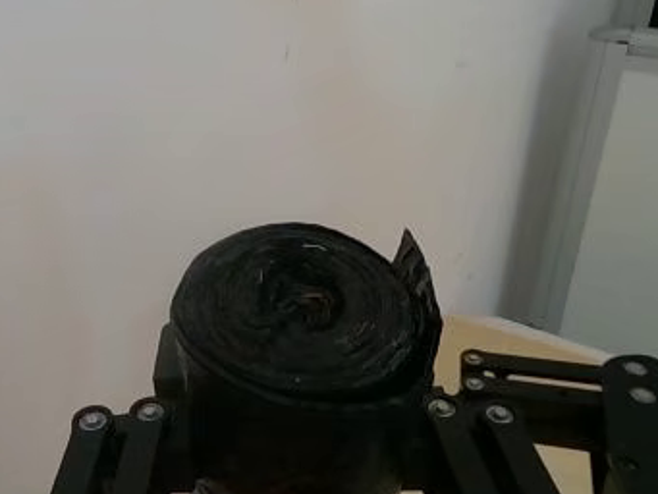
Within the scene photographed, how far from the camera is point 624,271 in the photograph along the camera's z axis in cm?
83.4

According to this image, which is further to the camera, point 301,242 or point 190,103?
point 190,103

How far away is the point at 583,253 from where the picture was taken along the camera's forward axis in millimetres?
845

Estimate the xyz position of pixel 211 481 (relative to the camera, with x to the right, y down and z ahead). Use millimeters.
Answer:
(-24, 49, 154)

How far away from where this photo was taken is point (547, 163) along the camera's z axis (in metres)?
0.905

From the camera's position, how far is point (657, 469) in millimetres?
158

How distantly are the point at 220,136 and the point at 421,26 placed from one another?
19.3 cm

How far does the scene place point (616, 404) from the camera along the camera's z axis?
0.576 ft

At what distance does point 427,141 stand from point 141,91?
294 mm

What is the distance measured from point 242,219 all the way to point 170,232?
0.168 feet

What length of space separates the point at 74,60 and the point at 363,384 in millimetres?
154

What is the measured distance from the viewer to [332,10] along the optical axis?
0.366 metres

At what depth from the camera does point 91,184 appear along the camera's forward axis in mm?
263

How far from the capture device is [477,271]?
2.526ft

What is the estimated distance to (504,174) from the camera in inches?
29.22

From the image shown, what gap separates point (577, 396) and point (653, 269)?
0.693 metres

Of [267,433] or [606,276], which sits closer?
[267,433]

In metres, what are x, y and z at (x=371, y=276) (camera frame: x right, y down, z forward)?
(0.009, 0.006, 0.158)

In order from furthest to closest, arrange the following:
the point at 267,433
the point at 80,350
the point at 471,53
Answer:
the point at 471,53 > the point at 80,350 > the point at 267,433

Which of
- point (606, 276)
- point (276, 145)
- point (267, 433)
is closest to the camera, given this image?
point (267, 433)

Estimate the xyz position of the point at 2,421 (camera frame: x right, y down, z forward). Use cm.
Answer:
(-11.1, 6.0, 24.8)

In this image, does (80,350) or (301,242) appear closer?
(301,242)

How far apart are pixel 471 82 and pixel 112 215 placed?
36.8 centimetres
